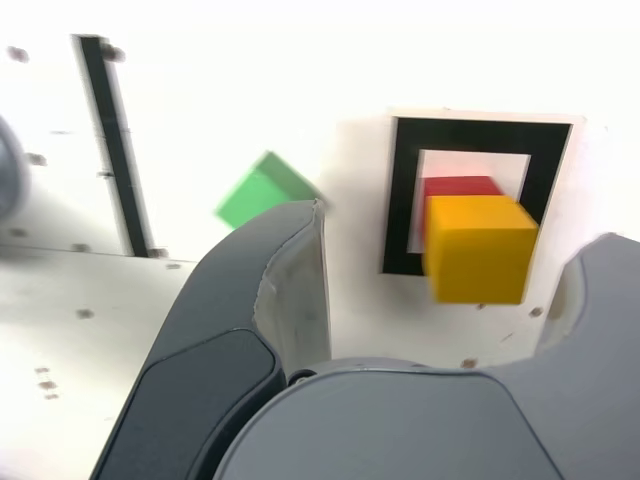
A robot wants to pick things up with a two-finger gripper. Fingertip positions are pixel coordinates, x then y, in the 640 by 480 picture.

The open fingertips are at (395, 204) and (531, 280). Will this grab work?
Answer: Yes

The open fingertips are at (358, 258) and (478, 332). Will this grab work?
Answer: No

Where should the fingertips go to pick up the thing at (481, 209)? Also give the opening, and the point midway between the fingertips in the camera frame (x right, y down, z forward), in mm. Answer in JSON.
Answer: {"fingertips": [[395, 237], [551, 229]], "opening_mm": 79, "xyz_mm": [81, -4, 205]}

